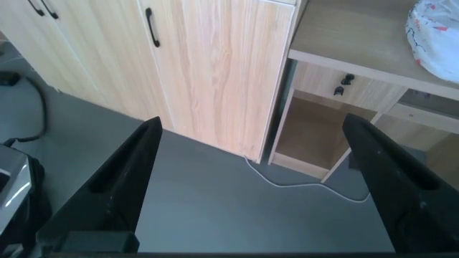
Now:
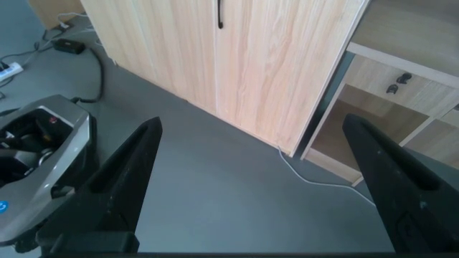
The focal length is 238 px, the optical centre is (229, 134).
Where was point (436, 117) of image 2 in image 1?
[383, 112]
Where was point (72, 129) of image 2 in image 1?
[9, 177]
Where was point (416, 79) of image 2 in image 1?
[358, 79]
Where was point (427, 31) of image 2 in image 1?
[363, 29]
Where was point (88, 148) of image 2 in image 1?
[31, 196]
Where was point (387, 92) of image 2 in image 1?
[335, 94]
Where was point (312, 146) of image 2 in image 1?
[276, 151]
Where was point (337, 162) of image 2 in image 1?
[303, 162]
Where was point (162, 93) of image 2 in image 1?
[115, 116]
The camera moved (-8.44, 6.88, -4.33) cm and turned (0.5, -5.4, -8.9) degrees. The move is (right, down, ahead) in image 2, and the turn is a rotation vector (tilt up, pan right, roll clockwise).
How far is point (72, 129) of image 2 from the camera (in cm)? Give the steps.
In image 1: (9, 177)
Lens distortion: small
Without the rotation = (9, 177) rotated by (-0.5, 5.4, 8.9) degrees = (43, 145)
Shift in x = 43 - 72 = -29 px
Pixels from centre = 43 - 229 = -186 px
Depth = (focal length · move right - pixels from centre · move ahead) / shift = (238 · (-8.44) - (-186) · (-4.33)) / (-29) = (-2008.72 - 805.38) / (-29) = -2814.1 / (-29) = 97.0 cm
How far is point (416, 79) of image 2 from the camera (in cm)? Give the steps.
In image 1: (358, 79)
Lens distortion: small
Without the rotation = (358, 79) rotated by (-0.5, 5.4, 8.9) degrees = (396, 102)
Shift in y = 102 - 79 = 23 px
Pixels from centre = 102 - 134 = -32 px
Depth = (focal length · move down - pixels from centre · move ahead) / shift = (238 · 6.88 - (-32) · (-4.33)) / 23 = (1637.44 - 138.56) / 23 = 1498.88 / 23 = 65.2 cm
